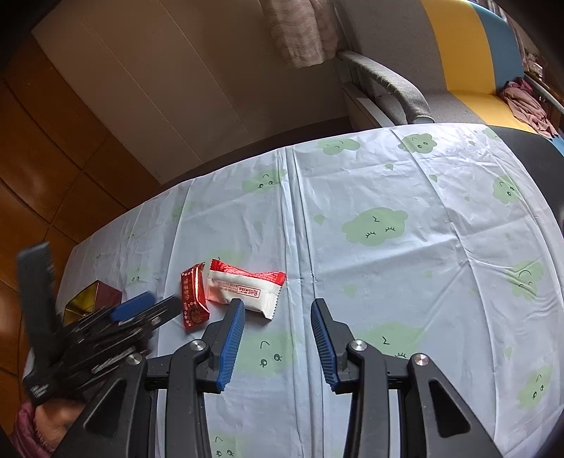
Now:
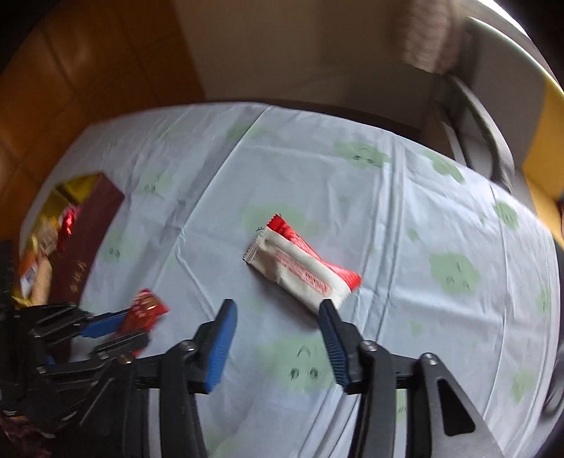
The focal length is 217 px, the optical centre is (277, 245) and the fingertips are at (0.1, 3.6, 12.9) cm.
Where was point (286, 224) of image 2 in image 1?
[220, 262]
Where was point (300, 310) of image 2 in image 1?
[248, 314]
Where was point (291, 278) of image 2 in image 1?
[232, 295]
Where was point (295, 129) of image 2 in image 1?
[213, 189]
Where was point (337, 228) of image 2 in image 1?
[257, 246]
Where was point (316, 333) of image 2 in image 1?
[267, 327]
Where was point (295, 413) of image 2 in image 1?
[275, 393]
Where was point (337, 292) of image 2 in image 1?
[266, 291]
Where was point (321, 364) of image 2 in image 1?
[280, 349]
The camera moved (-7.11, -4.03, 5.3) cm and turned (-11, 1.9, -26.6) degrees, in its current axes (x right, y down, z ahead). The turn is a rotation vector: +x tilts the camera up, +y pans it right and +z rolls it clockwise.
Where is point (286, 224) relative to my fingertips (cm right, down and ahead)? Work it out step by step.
Match in image 1: (220, 262)
Lens distortion: small
Without the rotation = (220, 262) rotated by (11, -1.9, 26.6) degrees = (220, 192)
Shift in x = 220 - 286 = -66 px
Pixels from centre = 220 - 277 = -57 px
Depth = (focal length * move right - pixels from centre * move ahead) / shift = (217 * (-7.11) - (-57) * 5.3) / (-66) = (-1542.87 - (-302.1)) / (-66) = -1240.77 / (-66) = 18.8 cm
Right of the camera = (x - centre x) * depth / focal length = (286 - 277) * 18.8 / 217 = 0.8 cm
Down from the camera = (y - centre y) * depth / focal length = (224 - 245) * 18.8 / 217 = -1.8 cm
Offset = (right, down, depth) - fingertips = (0.8, -1.8, 18.8) - (0.1, 3.6, 12.9) = (0.7, -5.4, 5.9) cm
Is that point where the fingertips would close? no
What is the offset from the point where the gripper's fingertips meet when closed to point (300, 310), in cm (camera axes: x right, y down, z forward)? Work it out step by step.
Match in image 1: (248, 314)
Lens distortion: small
Without the rotation = (248, 314) rotated by (11, -1.9, 26.6) degrees = (224, 251)
Shift in x = 224 - 300 = -76 px
Pixels from centre = 224 - 277 = -53 px
Depth = (focal length * move right - pixels from centre * move ahead) / shift = (217 * (-7.11) - (-53) * 5.3) / (-76) = (-1542.87 - (-280.9)) / (-76) = -1261.97 / (-76) = 16.6 cm
Right of the camera = (x - centre x) * depth / focal length = (300 - 277) * 16.6 / 217 = 1.8 cm
Down from the camera = (y - centre y) * depth / focal length = (310 - 245) * 16.6 / 217 = 5.0 cm
Offset = (right, down, depth) - fingertips = (1.8, 5.0, 16.6) - (0.1, 3.6, 12.9) = (1.7, 1.4, 3.7) cm
Is that point where the fingertips would close? no
